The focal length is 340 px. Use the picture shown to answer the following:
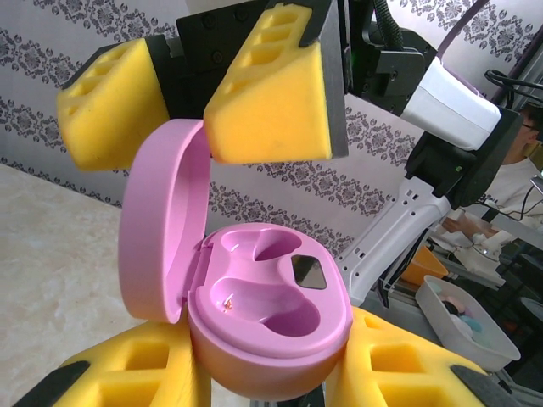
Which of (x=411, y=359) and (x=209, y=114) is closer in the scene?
(x=411, y=359)

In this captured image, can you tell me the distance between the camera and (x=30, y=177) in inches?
26.18

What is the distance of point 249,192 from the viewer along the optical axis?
2.490 feet

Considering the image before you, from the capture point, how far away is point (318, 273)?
86 mm

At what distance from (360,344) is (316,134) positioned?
0.058 metres

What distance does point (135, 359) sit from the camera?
0.227ft

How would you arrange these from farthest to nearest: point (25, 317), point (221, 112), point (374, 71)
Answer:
point (25, 317), point (374, 71), point (221, 112)

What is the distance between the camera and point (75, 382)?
0.183ft

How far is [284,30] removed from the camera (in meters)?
0.104

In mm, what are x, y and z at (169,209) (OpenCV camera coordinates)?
(-18, 1, 62)

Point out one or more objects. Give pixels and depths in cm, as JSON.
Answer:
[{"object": "pink charging case", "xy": [281, 339], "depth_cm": 6.5}, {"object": "white bin", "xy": [467, 319], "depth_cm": 80.7}]

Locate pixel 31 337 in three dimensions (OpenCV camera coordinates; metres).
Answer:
(-0.280, 0.157, 0.395)

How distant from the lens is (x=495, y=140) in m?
0.381

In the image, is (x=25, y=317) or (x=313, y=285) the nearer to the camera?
(x=313, y=285)

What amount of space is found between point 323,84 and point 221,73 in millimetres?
82

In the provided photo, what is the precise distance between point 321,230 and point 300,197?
99 mm

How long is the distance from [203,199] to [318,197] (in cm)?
67.3

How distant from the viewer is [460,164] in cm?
40.9
